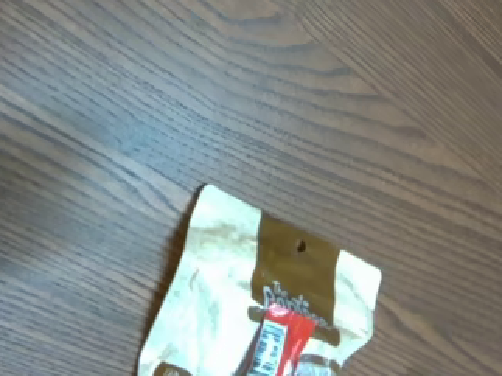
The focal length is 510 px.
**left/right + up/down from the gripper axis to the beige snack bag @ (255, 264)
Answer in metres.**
right 0.001 meters and down 0.125 meters

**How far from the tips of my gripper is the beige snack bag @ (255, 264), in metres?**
roughly 0.196 meters

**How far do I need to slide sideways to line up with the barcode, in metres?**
right 0.004 meters

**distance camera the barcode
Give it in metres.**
roughly 0.269 meters

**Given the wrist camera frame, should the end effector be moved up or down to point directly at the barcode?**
down

